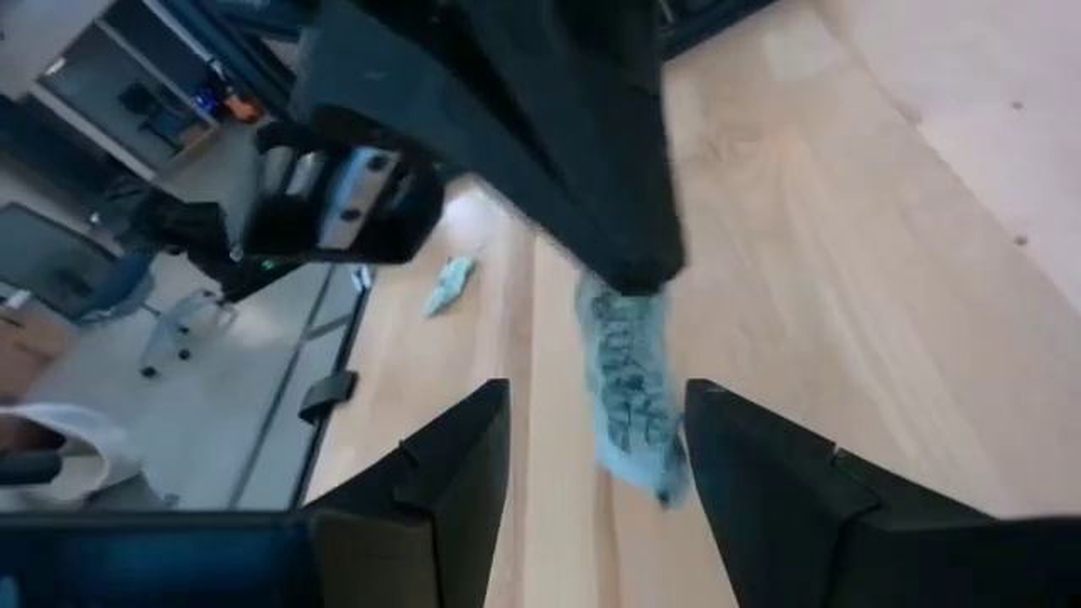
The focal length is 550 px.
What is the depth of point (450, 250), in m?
0.461
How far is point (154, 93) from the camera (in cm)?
423.0
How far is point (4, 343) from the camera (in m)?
3.456
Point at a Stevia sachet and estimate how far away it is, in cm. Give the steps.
Location: (627, 375)
Edge pixels: (592, 392), (669, 382)
Size in the image = sqrt((669 - 592)^2 + (392 - 382)^2) = 78 px
Physical size: about 1.5 cm
Distance = focal length * physical size / size in the image = 550 * 1.5 / 78 = 10.6 cm
